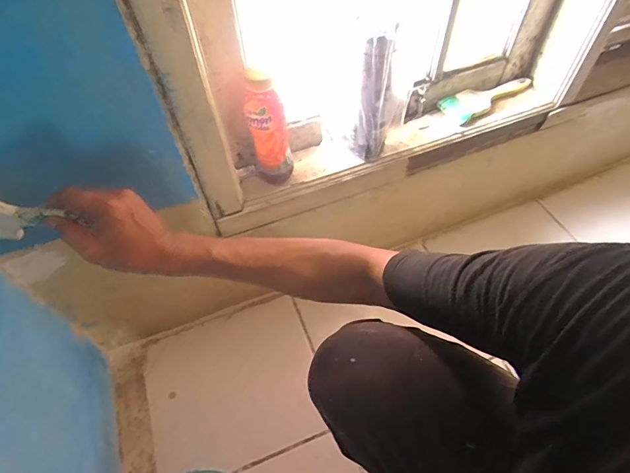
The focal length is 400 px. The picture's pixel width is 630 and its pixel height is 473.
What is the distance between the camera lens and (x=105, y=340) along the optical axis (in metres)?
0.778

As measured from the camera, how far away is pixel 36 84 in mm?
394

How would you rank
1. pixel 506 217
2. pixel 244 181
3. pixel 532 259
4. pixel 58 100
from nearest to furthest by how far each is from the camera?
1. pixel 532 259
2. pixel 58 100
3. pixel 244 181
4. pixel 506 217

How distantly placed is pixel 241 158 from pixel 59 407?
0.455 m

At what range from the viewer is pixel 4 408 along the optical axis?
0.456 metres

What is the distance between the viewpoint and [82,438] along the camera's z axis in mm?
583

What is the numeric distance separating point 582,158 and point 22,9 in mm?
1005

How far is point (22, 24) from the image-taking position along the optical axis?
1.176 ft

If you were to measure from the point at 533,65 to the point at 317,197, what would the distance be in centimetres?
49.1

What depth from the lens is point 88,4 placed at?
0.359 meters

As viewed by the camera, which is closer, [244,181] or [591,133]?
[244,181]

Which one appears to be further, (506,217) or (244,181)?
(506,217)

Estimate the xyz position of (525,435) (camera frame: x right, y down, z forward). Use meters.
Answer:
(0.175, 0.165, 0.330)

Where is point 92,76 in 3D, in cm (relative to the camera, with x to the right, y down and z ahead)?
(-22.8, -16.4, 40.9)

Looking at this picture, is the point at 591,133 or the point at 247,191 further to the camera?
the point at 591,133

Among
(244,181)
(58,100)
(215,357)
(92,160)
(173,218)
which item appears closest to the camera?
(58,100)

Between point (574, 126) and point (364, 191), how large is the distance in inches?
17.78

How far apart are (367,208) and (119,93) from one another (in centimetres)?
44.9

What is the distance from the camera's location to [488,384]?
34.8 cm

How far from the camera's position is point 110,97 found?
16.96 inches

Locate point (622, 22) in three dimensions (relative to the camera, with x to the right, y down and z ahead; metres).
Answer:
(0.563, -0.391, 0.730)

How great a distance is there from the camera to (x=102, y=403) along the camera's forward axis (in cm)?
68.1

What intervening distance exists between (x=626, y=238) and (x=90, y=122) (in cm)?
113.1
